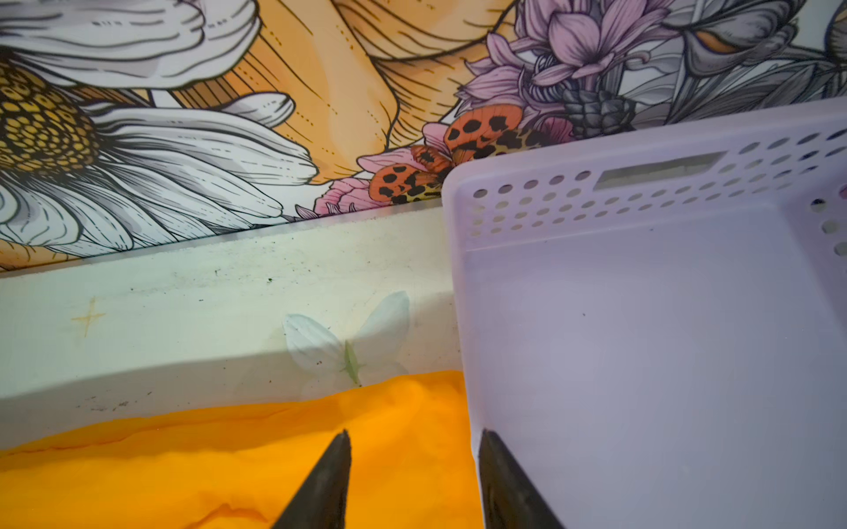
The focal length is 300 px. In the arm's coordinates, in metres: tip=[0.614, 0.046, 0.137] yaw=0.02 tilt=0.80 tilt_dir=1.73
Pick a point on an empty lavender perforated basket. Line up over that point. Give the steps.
Empty lavender perforated basket: at (642, 321)
Where the gripper would land: (436, 414)
Gap right in the image: about 0.143 m
Gap up in the image: about 0.055 m
Image right, in the arm's axes = (cos(yaw), sin(yaw)) = (cos(0.02), sin(0.02)) = (1.000, 0.020)
Image up, in the arm's axes = (-sin(yaw), cos(yaw)) = (-0.020, 1.000)
Move = gap right * image right + gap up * image up = 0.143 * (1.000, 0.020) + 0.055 * (-0.020, 1.000) = (0.142, 0.058) m
New position = tip + move = (0.614, 0.046) + (0.142, 0.058) = (0.756, 0.104) m
Length of the move = sqrt(0.142^2 + 0.058^2) = 0.153 m
Lined up before moving (within 0.02 m)? 0.153 >= 0.02, so no
